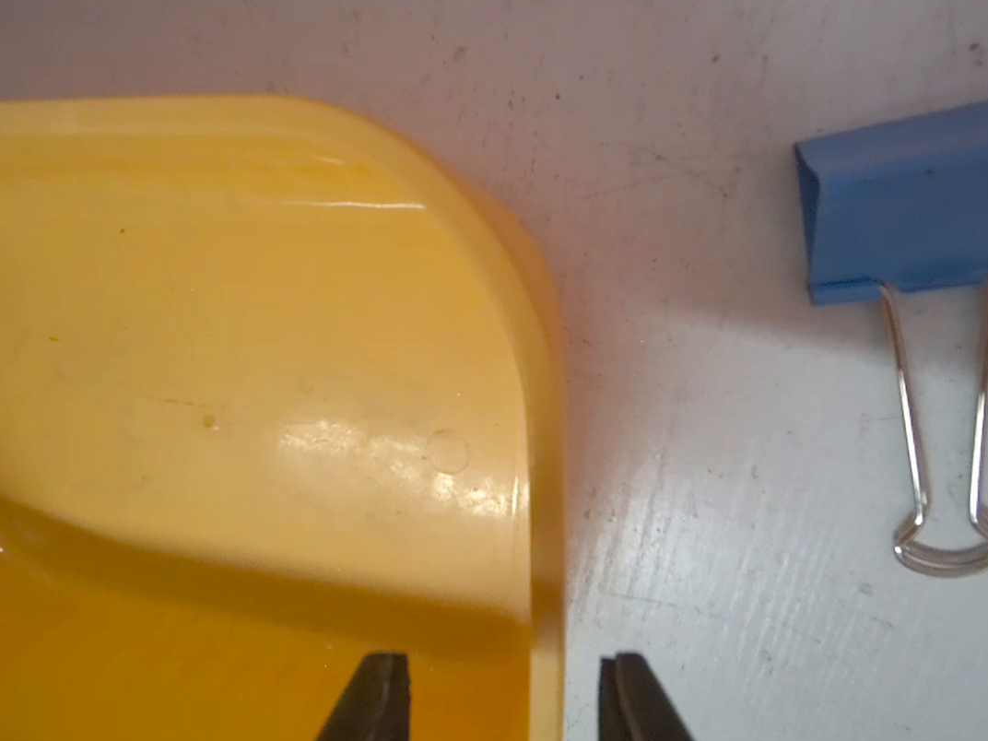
Q: Compared with the jaws, is the blue binder clip on the left or the right?
A: Right.
Q: Forward distance along the gripper's pointing direction, fingertips to the blue binder clip? I need it in centimetres.
A: About 5.3 centimetres.
